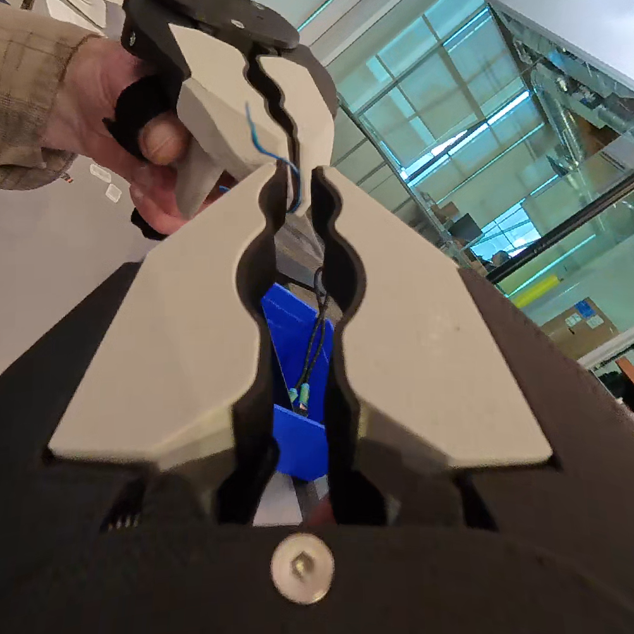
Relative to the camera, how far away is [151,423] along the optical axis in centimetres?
7.0

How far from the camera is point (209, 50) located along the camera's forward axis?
0.174 m

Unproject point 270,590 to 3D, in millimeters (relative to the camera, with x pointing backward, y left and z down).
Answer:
(-54, 5, 25)

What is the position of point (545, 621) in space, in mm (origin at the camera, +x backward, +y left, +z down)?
(-54, -20, 26)

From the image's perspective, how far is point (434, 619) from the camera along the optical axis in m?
0.053

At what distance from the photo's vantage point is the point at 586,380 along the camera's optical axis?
0.078m

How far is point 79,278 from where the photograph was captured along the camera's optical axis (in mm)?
532

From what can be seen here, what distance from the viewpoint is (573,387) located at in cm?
7.8

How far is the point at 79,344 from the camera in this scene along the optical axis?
79 mm

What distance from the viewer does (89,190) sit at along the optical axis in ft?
2.404

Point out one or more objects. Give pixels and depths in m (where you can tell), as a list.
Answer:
- blue bin (288, 327): 0.756 m
- blue wire (258, 145)
